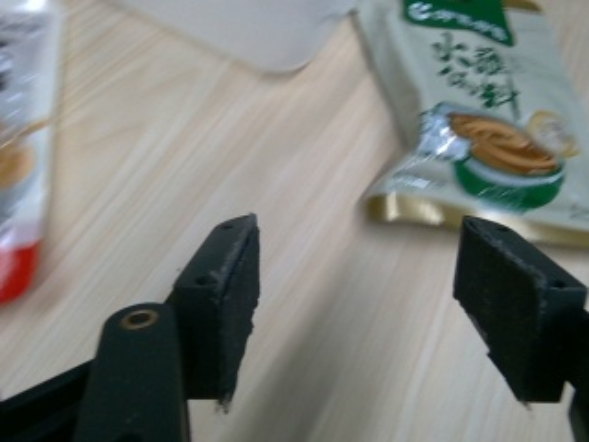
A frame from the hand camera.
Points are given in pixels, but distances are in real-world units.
the spot at pixel (x=358, y=179) / the spot at pixel (x=219, y=61) distance - 9.6 cm.
3D dist the spot at pixel (x=87, y=319) to the spot at pixel (x=481, y=330) - 13.1 cm.
the spot at pixel (x=219, y=61) range from camera - 20.7 cm.
the spot at pixel (x=385, y=164) depth - 18.5 cm.
